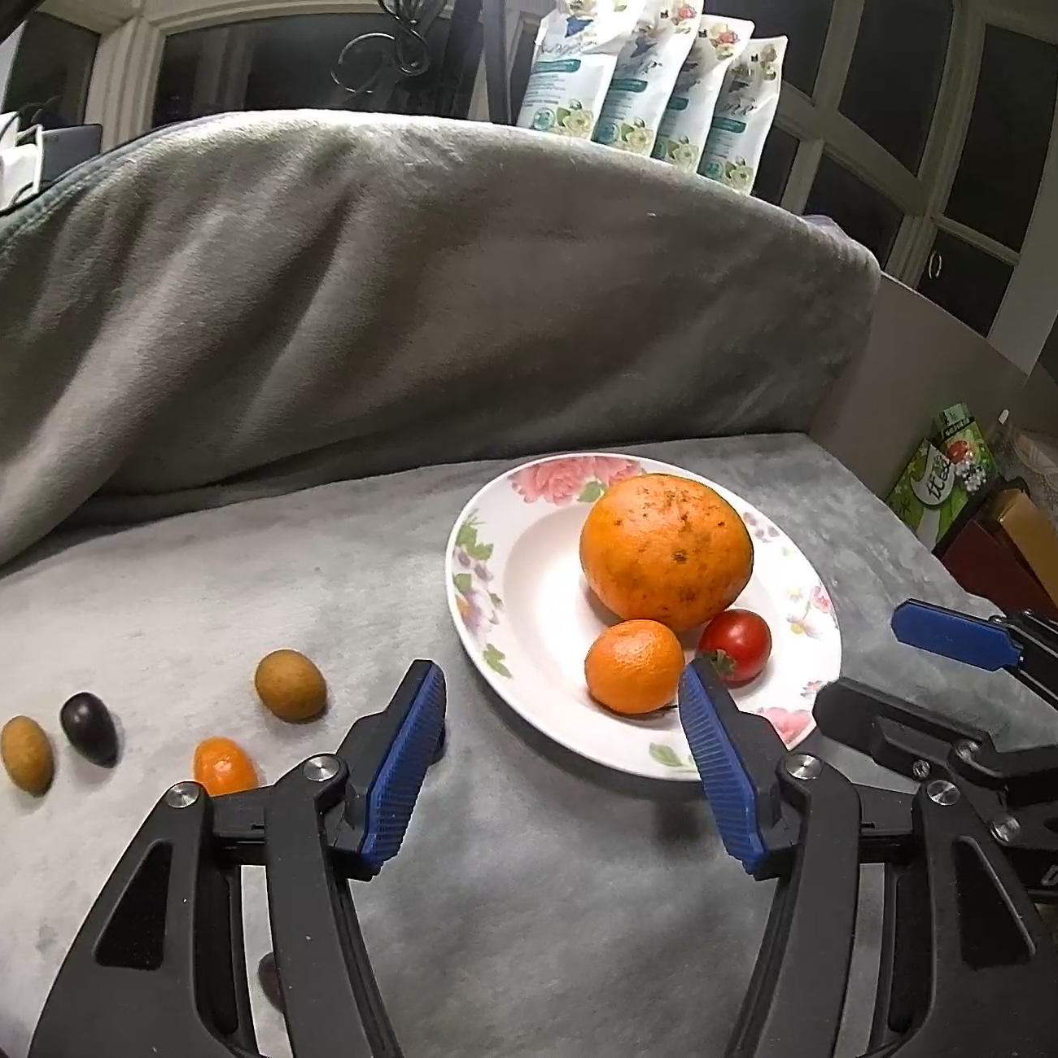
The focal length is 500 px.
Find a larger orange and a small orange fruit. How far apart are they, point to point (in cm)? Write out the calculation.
Larger orange: pixel (664, 548), depth ≈ 18.6 cm
Small orange fruit: pixel (637, 659), depth ≈ 16.9 cm
Gap across the image ≈ 4.0 cm
Depth gap = 18.6 − 16.9 = 1.7 cm
Distance = √(gap across the image² + depth gap²) = √(4.0² + 1.7²) = 4.3 cm
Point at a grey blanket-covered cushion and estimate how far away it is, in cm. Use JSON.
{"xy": [565, 909], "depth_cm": 12.8}
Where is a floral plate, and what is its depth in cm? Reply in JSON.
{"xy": [529, 618], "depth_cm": 20.4}
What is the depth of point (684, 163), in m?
0.378
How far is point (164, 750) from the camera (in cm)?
13.0
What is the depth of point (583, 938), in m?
0.120
